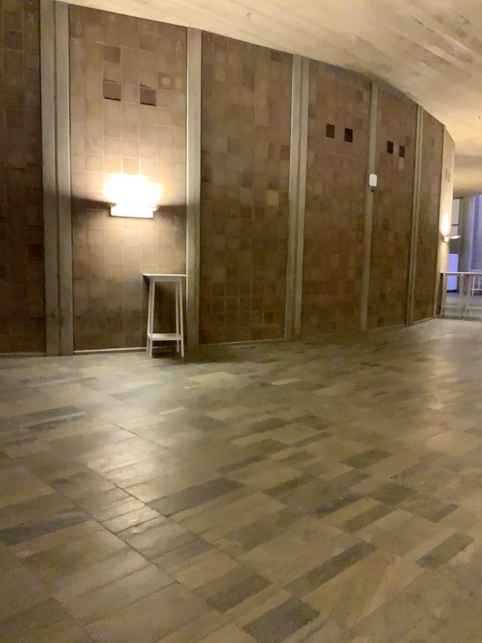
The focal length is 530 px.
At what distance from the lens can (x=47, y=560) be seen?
247 centimetres

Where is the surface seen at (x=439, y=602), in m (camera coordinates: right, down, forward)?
(0.82, 1.19, 2.21)

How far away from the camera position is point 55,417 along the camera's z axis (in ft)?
15.0

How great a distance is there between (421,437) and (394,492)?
1.09 meters

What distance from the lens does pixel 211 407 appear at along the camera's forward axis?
4.97 m

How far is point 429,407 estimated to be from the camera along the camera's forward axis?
498 centimetres

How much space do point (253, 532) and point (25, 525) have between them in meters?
1.19

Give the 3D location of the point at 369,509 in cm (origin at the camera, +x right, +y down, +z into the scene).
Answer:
(73, 110, 302)

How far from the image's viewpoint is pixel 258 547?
102 inches

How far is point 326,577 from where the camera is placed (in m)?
2.37

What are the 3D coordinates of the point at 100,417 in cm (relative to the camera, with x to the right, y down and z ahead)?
(-120, 88, 461)

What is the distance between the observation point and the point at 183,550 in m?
2.57

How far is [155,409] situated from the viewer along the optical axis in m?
4.86

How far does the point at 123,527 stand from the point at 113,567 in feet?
1.18

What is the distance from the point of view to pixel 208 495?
3.18 m

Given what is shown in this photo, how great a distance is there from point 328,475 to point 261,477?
1.47ft
